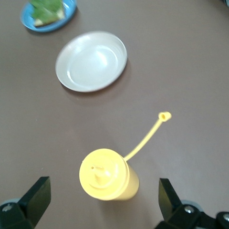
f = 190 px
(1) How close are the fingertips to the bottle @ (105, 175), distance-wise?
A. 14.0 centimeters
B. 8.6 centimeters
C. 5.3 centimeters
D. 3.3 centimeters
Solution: C
